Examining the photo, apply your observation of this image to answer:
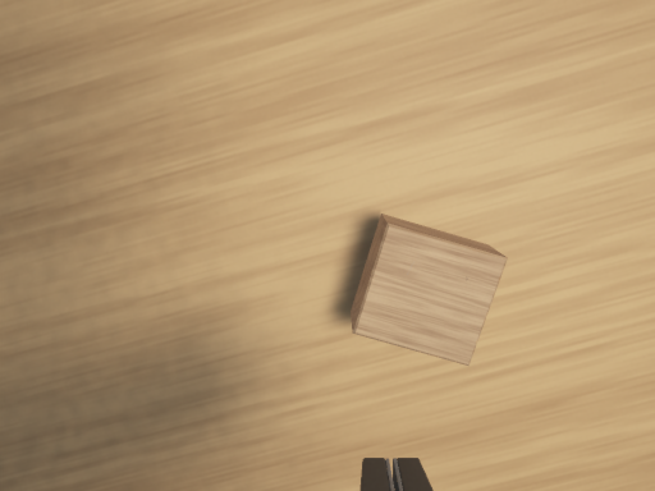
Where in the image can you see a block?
(426, 289)

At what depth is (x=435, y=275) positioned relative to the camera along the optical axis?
0.19m

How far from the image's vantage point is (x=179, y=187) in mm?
207

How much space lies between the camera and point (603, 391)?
8.69 inches

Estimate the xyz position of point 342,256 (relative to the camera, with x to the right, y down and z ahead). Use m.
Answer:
(0.005, 0.004, 0.212)

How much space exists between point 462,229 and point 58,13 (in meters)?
0.16

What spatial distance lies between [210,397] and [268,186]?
0.283 ft

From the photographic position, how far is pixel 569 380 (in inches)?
8.66

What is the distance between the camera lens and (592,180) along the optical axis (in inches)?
8.09

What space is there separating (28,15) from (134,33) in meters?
0.04

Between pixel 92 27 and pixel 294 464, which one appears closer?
pixel 92 27

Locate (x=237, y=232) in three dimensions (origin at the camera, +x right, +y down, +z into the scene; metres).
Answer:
(-0.033, -0.005, 0.210)

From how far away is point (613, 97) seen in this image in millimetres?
200

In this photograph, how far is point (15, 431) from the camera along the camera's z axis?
226 millimetres

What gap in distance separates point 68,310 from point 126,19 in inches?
4.29

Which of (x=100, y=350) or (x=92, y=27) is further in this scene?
(x=100, y=350)

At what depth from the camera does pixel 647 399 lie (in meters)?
0.22
